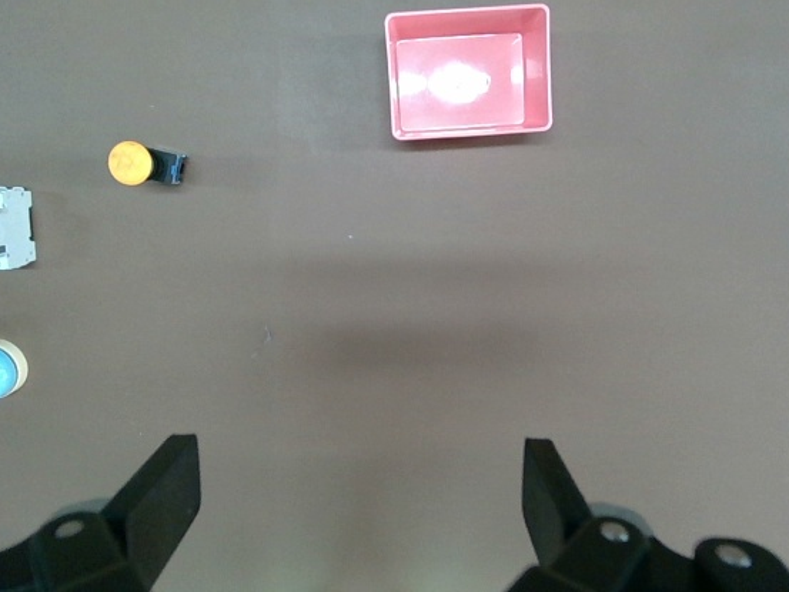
is the pink box at column 471, row 70 down or up from the yellow button at column 129, row 160 in the frame
A) down
B) up

B

is the yellow button at column 129, row 160 more than 0.018 metres across
A) Yes
B) No

A

Toward which side of the frame must the yellow button at column 129, row 160 be moved to get to the pink box at column 471, row 70? Select left or right.
A) right
B) left

A

